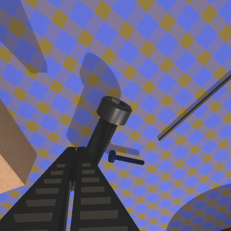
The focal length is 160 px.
What offset, measured in the gripper's frame, separates the fingertips from the bolt at (106, 127)?
right 2.8 cm, up 1.2 cm, forward 2.0 cm
